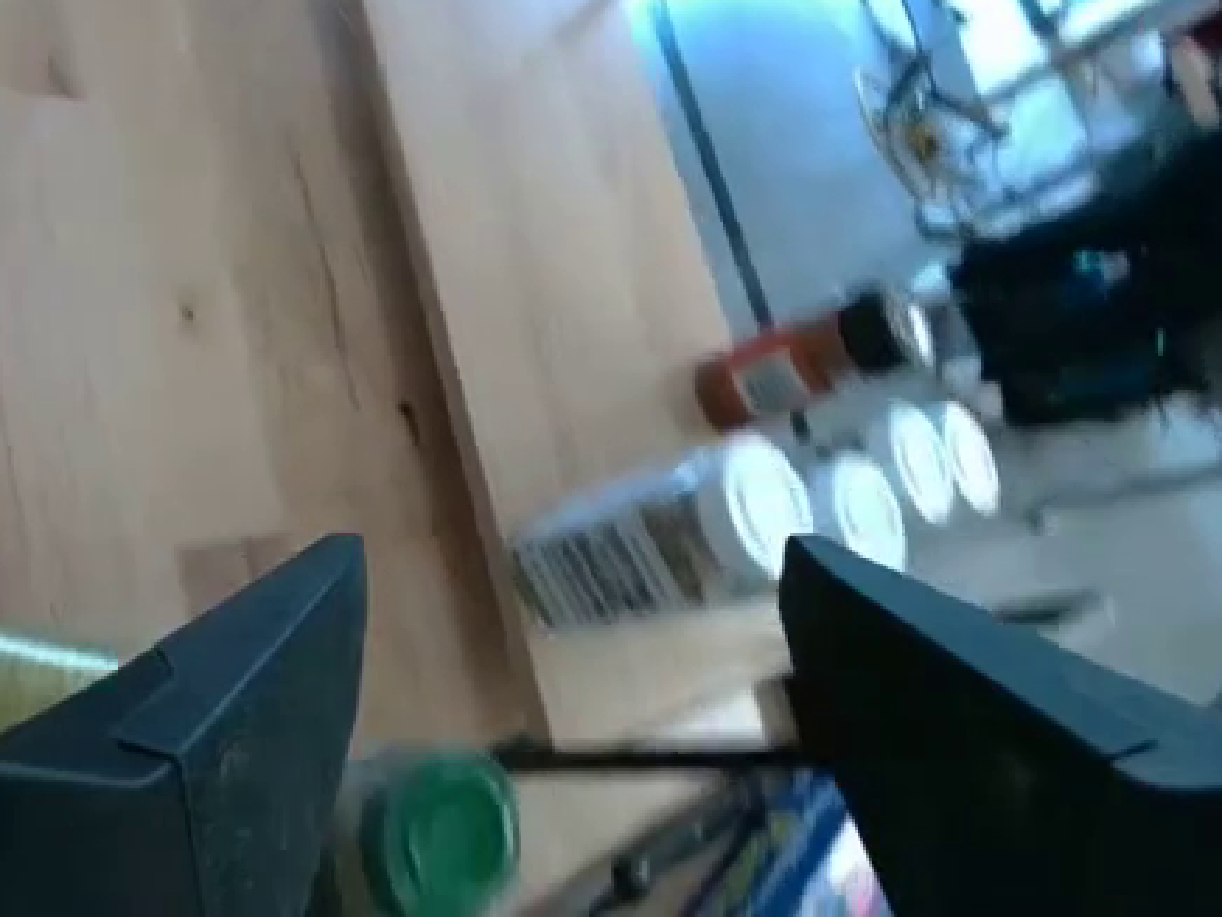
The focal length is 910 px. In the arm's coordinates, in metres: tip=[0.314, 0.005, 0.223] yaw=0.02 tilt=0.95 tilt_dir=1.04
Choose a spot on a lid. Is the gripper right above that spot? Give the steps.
Lid: pixel (441, 823)
Where the gripper would land: (82, 713)
Gap right in the picture: about 0.068 m
Gap up in the picture: about -0.029 m
Picture right, in the arm's axes = (cos(yaw), sin(yaw)) = (cos(0.02), sin(0.02)) = (1.000, 0.020)
Picture up, in the arm's axes = (-sin(yaw), cos(yaw)) = (-0.020, 1.000)
Move = gap right * picture right + gap up * picture up = 0.068 * (1.000, 0.020) + (-0.029) * (-0.020, 1.000) = (0.069, -0.028) m
New position = tip + move = (0.314, 0.005) + (0.069, -0.028) = (0.383, -0.023) m
Length of the move = sqrt(0.069^2 + (-0.028)^2) = 0.074 m
Lined up (within 0.02 m)? 0.074 >= 0.02, so no
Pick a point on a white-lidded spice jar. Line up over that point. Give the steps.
White-lidded spice jar: pixel (665, 539)
Where the gripper would land: (82, 713)
Gap right in the picture: about 0.143 m
Gap up in the picture: about 0.055 m
Picture right, in the arm's axes = (cos(yaw), sin(yaw)) = (cos(0.02), sin(0.02)) = (1.000, 0.020)
Picture up, in the arm's axes = (-sin(yaw), cos(yaw)) = (-0.020, 1.000)
Move = gap right * picture right + gap up * picture up = 0.143 * (1.000, 0.020) + 0.055 * (-0.020, 1.000) = (0.142, 0.058) m
New position = tip + move = (0.314, 0.005) + (0.142, 0.058) = (0.456, 0.063) m
Length of the move = sqrt(0.142^2 + 0.058^2) = 0.153 m
Lined up already (within 0.02 m)? 0.153 >= 0.02, so no
